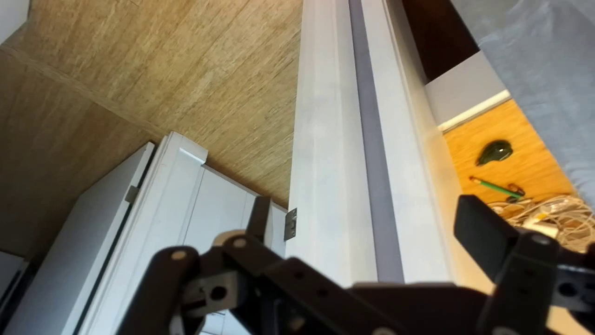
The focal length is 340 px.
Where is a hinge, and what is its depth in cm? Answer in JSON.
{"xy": [290, 224], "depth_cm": 61.1}
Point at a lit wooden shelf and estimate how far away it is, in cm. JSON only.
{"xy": [469, 149], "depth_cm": 72.3}
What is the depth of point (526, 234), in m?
0.122
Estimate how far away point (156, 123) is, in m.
1.902
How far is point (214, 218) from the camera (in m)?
1.884
